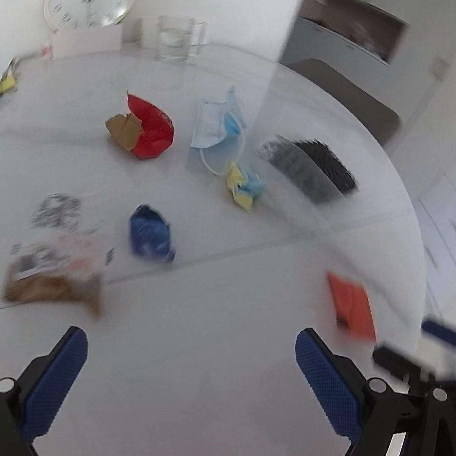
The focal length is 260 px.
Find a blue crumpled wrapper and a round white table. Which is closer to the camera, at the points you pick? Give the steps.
Blue crumpled wrapper: at (150, 232), depth ~ 21.3 cm
Round white table: at (195, 408), depth ~ 17.6 cm
Compare the depths: 17.6 < 21.3
Answer: round white table
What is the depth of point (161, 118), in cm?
27.5
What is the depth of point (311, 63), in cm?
63.2
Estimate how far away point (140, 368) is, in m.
0.184
